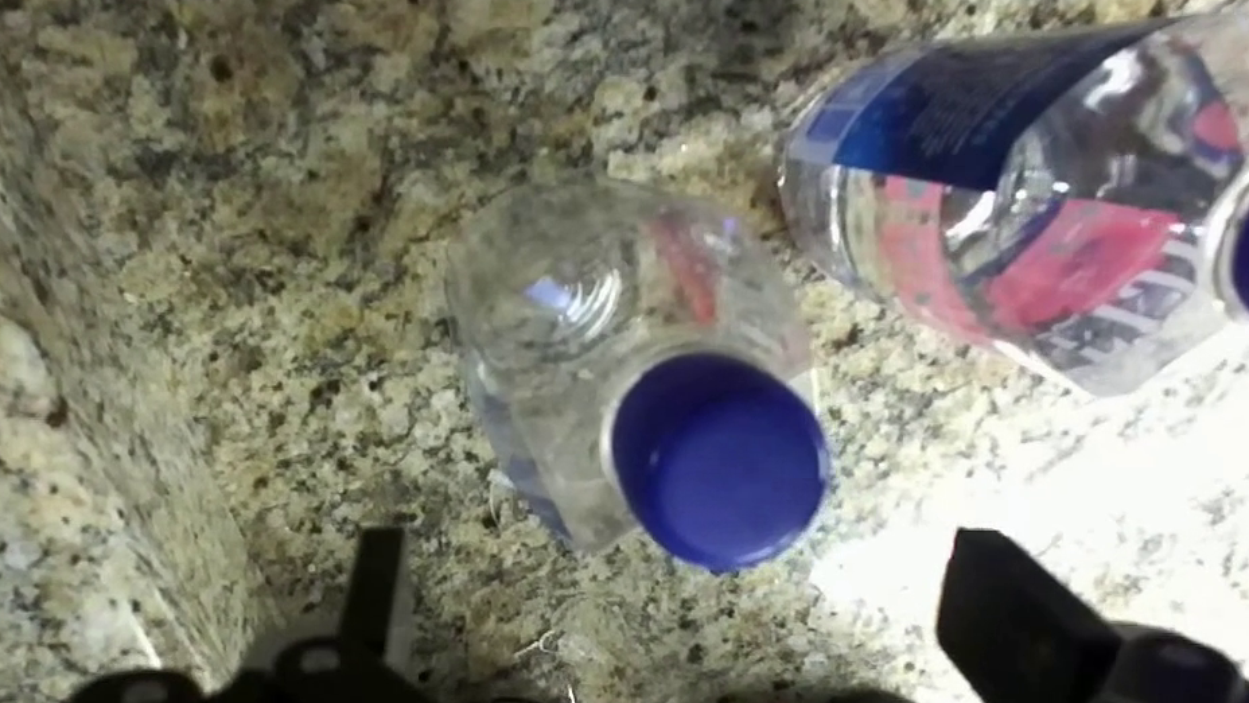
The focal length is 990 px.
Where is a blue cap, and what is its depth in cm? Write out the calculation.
Position in the image: (715, 428)
Opposite edges: (654, 538), (780, 381)
Span in the image = √((780 − 654)² + (538 − 381)²) = 201 px
Real span ≈ 3.0 cm
Depth = focal length × real span / span in the image = 990 × 3.0 / 201 = 14.8 cm
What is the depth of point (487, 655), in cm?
35.7
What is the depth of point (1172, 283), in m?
0.176
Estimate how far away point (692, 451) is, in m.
0.144
